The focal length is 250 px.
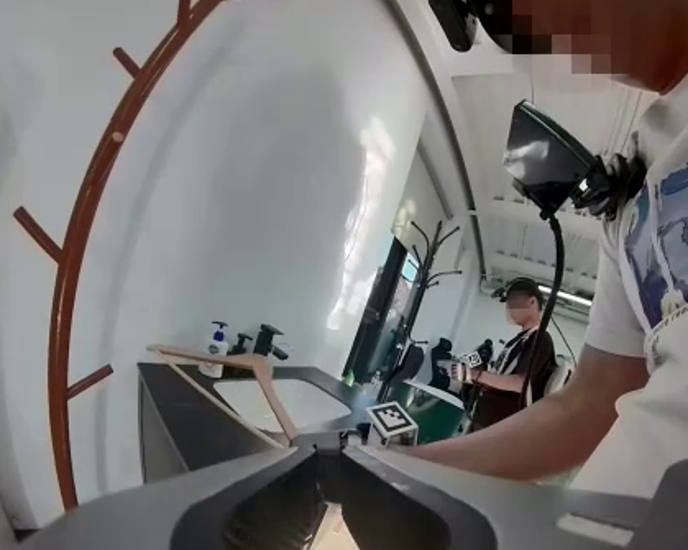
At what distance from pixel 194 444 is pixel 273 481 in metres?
0.44

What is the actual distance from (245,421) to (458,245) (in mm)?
3225

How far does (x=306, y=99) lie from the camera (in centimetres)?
86.1

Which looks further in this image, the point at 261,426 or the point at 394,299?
the point at 394,299

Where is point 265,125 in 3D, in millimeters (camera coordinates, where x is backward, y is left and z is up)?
(-759, 247, 496)

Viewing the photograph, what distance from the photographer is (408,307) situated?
2538 millimetres

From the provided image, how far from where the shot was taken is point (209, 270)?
69.3 centimetres

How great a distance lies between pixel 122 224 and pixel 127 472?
2.518ft

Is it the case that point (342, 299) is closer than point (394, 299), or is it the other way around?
point (342, 299)

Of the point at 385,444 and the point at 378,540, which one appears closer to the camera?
the point at 378,540

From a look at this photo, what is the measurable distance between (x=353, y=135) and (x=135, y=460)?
1.52 meters

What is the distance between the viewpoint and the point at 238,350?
29.02 inches

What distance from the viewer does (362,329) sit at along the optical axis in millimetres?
2053

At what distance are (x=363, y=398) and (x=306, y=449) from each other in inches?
37.97

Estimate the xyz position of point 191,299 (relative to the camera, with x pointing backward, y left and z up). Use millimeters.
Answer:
(-656, 447, -58)

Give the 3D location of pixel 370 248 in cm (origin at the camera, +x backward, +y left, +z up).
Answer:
(-137.8, -14.4, 14.6)

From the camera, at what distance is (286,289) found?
950 millimetres

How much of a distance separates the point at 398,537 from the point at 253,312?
85.8 cm

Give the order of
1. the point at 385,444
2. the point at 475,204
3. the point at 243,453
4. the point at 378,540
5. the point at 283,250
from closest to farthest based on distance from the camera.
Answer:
the point at 378,540 → the point at 385,444 → the point at 243,453 → the point at 283,250 → the point at 475,204

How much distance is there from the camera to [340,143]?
1046mm

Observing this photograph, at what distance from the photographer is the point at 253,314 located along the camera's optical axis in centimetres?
84.0

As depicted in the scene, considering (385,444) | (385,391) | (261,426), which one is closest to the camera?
(385,444)

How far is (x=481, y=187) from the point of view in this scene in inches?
101.56
